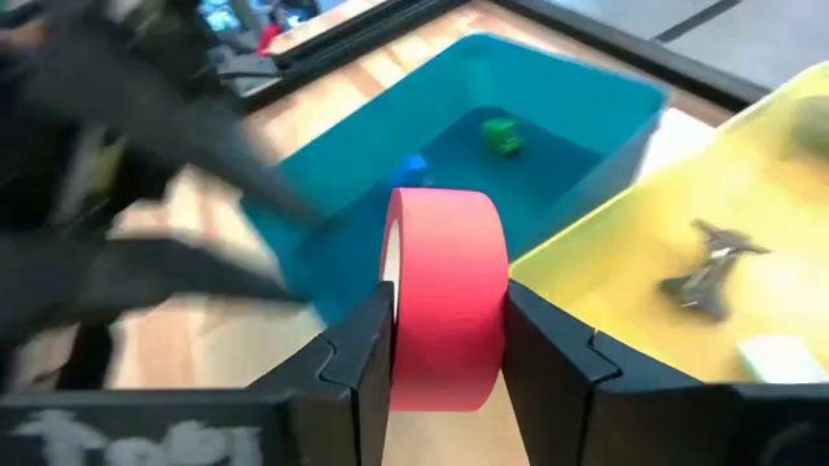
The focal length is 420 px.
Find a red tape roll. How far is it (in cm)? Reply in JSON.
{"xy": [446, 291], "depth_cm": 9.4}
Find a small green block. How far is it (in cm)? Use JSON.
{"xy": [500, 133], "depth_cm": 35.5}
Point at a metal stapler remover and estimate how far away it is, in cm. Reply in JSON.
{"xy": [706, 271], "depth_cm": 24.9}
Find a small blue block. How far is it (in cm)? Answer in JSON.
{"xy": [413, 168], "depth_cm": 34.0}
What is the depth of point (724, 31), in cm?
173.7
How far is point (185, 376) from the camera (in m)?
0.307
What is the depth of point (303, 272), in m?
0.335
